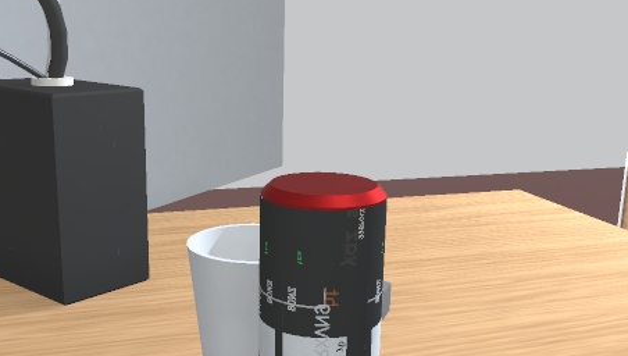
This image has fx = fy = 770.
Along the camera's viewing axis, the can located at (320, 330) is 0.31 meters out.
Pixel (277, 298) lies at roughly 0.31 meters from the camera.
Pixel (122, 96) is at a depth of 0.55 meters.
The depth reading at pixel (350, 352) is 0.31 meters.
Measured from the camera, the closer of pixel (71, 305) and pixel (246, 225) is pixel (246, 225).
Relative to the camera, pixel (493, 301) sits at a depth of 0.57 meters.
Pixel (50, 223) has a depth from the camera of 0.53 meters.
